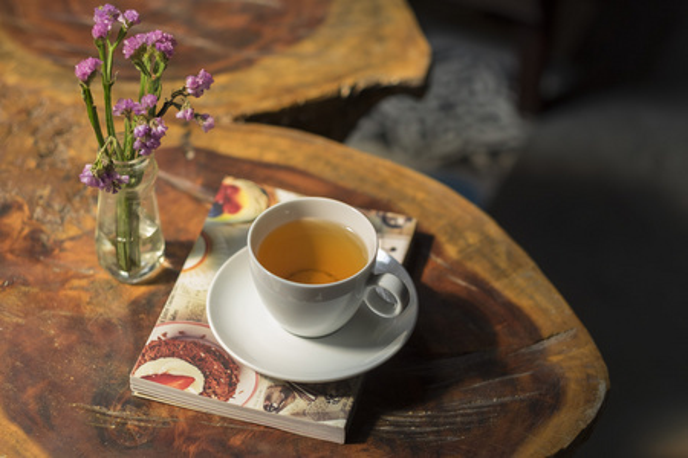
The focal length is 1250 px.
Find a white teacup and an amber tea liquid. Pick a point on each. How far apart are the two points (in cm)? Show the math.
White teacup: at (324, 295), depth ≈ 86.7 cm
Amber tea liquid: at (312, 252), depth ≈ 93.2 cm
Offset in the image plane ≈ 3.0 cm
Depth offset = 93.2 - 86.7 = 6.5 cm
Distance = sqrt(offset in the image plane^2 + depth offset^2) = sqrt(3.0^2 + 6.5^2) = 7.2 cm
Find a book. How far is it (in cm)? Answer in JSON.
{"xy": [210, 365], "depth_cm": 90.2}
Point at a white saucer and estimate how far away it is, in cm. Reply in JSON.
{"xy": [294, 350], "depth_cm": 90.3}
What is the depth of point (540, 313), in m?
0.979
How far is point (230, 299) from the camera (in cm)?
93.1
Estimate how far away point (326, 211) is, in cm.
93.7
